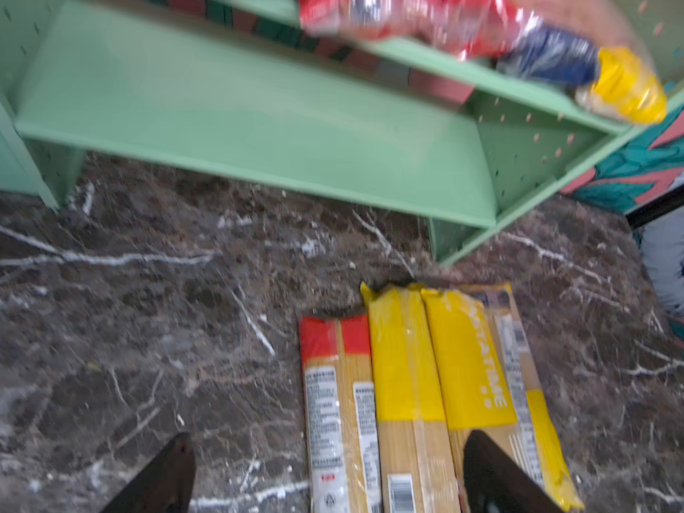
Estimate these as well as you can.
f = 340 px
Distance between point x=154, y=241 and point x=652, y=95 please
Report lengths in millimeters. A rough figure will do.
Around 470 mm.

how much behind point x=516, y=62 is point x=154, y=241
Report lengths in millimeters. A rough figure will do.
Around 155 mm.

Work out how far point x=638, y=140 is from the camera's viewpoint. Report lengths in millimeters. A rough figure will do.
Around 655 mm.

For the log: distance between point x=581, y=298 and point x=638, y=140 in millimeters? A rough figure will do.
Around 306 mm.

